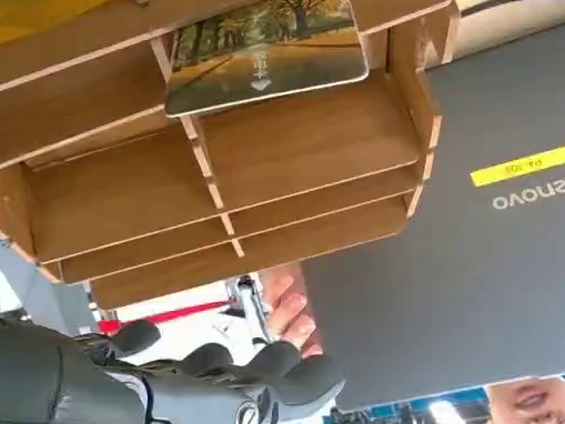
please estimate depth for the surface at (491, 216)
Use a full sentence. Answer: The camera is separated from the surface at (491, 216) by 37 centimetres.
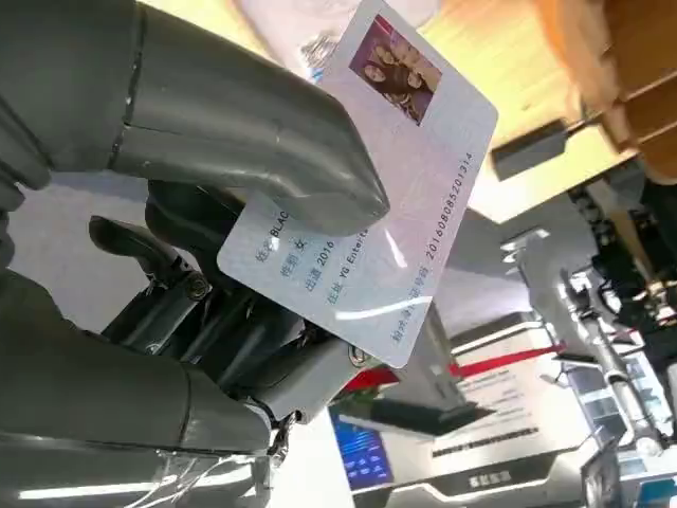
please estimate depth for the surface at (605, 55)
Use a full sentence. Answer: The camera is separated from the surface at (605, 55) by 19 centimetres.
